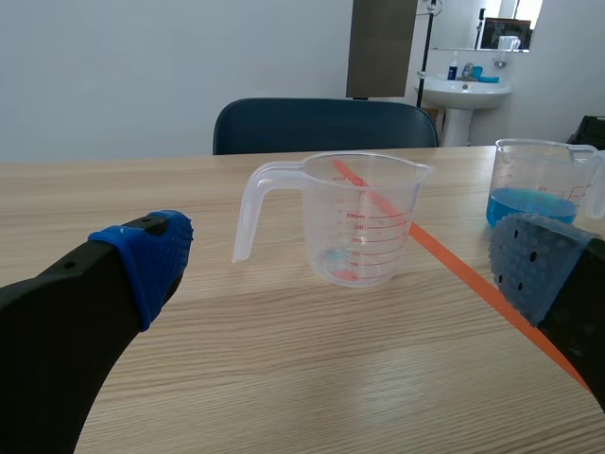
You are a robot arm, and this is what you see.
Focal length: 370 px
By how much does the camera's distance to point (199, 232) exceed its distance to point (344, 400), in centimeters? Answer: 16.8 cm
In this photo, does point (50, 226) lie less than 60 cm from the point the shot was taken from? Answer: Yes
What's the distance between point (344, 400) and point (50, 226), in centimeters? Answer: 33.1 cm
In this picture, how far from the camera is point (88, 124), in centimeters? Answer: 97.2 cm
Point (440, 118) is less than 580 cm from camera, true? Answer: Yes
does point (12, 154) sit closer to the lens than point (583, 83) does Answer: Yes
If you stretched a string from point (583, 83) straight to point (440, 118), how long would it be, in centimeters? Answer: 83.6 cm
